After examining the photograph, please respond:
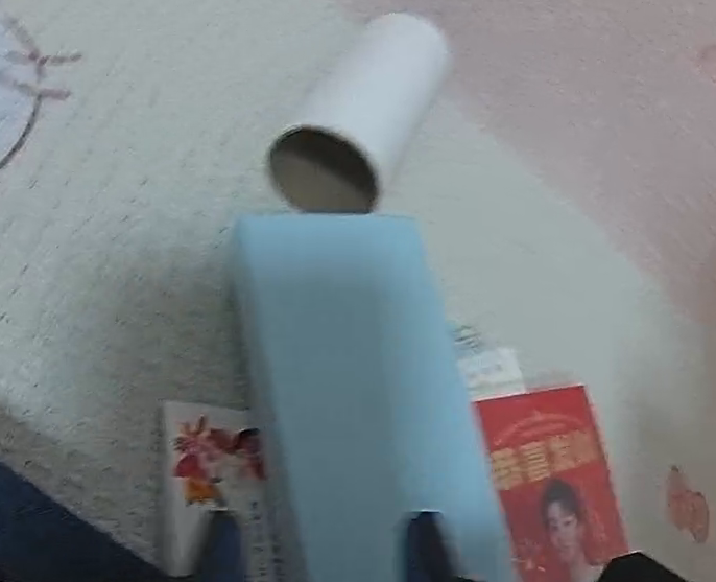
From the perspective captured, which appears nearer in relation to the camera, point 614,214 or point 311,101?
point 311,101

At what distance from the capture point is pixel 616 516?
25.2 cm

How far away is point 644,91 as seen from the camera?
0.33m

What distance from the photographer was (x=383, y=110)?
0.709 ft

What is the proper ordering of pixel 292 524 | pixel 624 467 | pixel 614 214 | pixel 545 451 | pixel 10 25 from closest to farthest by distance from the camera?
pixel 292 524
pixel 10 25
pixel 545 451
pixel 624 467
pixel 614 214

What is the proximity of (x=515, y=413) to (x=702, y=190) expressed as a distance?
24.1 centimetres

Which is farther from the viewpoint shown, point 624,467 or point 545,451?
point 624,467

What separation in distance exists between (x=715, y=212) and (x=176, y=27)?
0.34 metres

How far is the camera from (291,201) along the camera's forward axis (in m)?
0.22

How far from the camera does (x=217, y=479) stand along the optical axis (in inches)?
6.21

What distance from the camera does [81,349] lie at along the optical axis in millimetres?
155

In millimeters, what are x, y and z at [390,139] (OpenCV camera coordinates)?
(11, -52, 214)

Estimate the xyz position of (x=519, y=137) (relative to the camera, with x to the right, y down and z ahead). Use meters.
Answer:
(0.087, -0.084, 0.334)

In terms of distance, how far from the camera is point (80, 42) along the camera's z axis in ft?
0.64

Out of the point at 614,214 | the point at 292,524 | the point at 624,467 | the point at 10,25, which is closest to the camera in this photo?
the point at 292,524

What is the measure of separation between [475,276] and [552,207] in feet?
0.32

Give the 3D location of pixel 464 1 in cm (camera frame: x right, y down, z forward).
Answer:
(5.4, -14.6, 29.5)

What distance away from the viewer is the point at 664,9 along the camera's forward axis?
30.7 centimetres

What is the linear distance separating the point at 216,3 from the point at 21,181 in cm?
12.3

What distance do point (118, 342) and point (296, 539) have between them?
7.0 cm

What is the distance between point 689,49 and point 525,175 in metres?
0.13

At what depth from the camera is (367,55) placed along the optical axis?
0.762ft

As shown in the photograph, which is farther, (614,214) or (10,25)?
(614,214)
